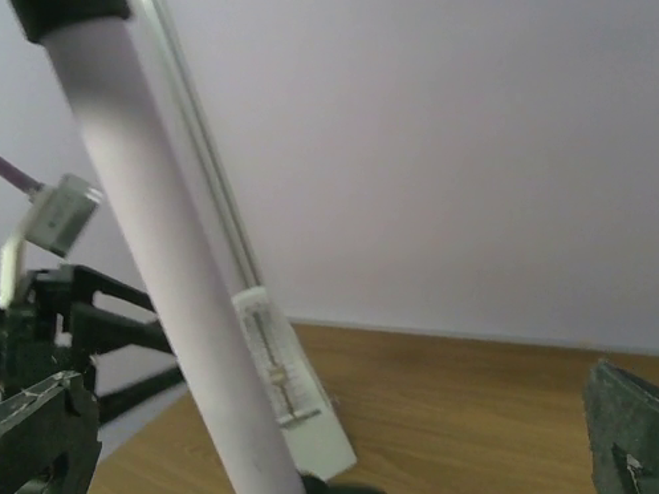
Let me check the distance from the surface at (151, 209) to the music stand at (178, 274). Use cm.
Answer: I get 1.8 cm.
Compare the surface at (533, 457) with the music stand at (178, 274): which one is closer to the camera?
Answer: The music stand at (178, 274).
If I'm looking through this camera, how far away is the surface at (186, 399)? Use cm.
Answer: Its depth is about 77.3 cm.
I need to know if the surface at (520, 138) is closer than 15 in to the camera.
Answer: No
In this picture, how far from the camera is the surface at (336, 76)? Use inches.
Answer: Estimated at 26.6 in.
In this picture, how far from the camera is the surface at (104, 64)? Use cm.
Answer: Somewhere near 11.9 cm.
